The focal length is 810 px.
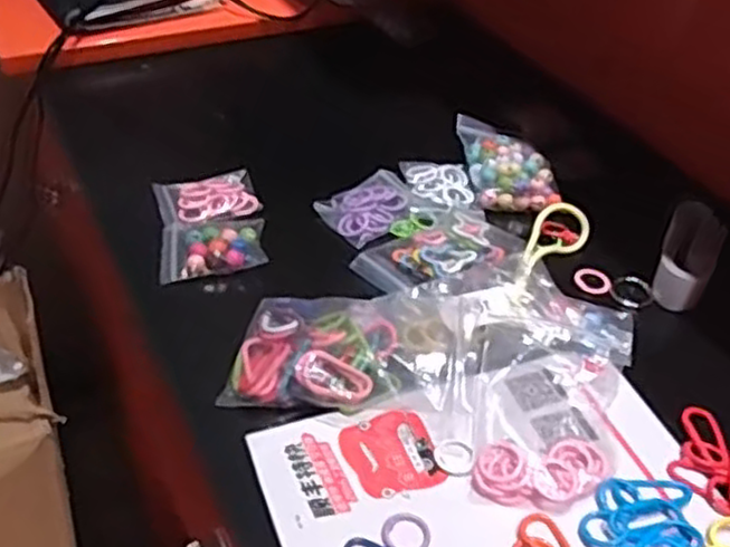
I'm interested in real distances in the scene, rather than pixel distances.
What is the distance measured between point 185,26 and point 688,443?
0.622 m

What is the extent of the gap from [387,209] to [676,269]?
0.711 feet

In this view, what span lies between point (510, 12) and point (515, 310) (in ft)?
1.479

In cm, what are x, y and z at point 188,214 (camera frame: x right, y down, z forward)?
(-13.5, -4.5, 61.7)

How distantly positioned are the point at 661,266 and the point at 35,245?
0.639m

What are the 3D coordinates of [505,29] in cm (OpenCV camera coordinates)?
(15.0, -26.0, 86.0)

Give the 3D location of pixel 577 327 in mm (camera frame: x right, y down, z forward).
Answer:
(134, 34, 510)

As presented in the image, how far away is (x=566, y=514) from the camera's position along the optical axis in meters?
0.439

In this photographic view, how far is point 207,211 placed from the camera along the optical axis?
621mm

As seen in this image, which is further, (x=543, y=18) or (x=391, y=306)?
(x=543, y=18)

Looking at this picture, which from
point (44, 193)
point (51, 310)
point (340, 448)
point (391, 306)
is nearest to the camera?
point (340, 448)

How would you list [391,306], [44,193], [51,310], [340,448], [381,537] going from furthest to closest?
[51,310] > [44,193] > [391,306] > [340,448] > [381,537]

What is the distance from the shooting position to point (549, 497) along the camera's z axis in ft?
1.451

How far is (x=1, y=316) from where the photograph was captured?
75.5cm

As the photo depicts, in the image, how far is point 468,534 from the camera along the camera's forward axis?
0.427 meters

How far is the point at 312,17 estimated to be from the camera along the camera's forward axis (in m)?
0.866

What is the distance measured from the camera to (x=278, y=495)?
17.24 inches

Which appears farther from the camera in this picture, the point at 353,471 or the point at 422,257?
the point at 422,257

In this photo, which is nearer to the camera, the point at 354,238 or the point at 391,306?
the point at 391,306

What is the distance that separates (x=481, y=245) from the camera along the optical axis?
58.4 centimetres

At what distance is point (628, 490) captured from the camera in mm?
452

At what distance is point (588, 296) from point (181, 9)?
520mm

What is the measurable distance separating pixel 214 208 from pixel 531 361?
271 mm
